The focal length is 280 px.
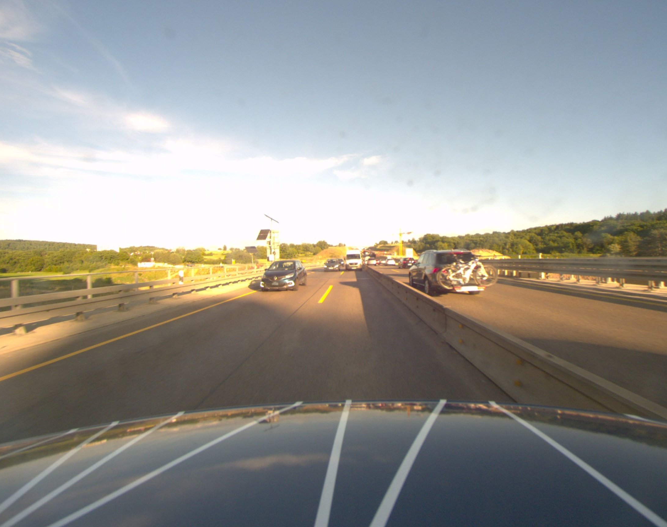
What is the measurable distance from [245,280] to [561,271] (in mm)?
19416

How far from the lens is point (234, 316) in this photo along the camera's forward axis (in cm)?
873

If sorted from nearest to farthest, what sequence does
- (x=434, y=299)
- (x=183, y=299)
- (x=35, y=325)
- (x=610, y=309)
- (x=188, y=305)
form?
(x=35, y=325) < (x=610, y=309) < (x=434, y=299) < (x=188, y=305) < (x=183, y=299)

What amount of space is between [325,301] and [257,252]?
71.5 ft

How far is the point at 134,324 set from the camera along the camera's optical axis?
27.4ft

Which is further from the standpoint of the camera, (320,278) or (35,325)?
(320,278)

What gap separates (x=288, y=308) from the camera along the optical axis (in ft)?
32.2

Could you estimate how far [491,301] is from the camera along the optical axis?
724 centimetres

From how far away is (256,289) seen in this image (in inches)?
642

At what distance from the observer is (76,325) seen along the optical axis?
25.4 feet

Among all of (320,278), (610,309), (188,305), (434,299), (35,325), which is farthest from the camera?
(320,278)

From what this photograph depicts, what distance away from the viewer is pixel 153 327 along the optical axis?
779cm

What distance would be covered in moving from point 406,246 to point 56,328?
49.9 metres

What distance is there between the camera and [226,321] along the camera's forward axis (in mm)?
8029

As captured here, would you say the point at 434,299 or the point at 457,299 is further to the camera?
the point at 434,299

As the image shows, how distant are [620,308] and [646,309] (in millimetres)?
532

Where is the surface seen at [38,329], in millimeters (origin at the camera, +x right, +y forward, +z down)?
(-7340, 7427, 1647)

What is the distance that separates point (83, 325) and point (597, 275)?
17.6m

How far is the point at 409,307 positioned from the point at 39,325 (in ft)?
28.9

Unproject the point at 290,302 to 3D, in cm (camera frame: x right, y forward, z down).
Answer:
(-165, 1099, 152)

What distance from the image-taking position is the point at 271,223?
98.6 ft

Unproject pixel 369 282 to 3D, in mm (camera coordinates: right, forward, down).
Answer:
(2345, 17910, 1211)

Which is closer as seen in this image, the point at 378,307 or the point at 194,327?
the point at 194,327
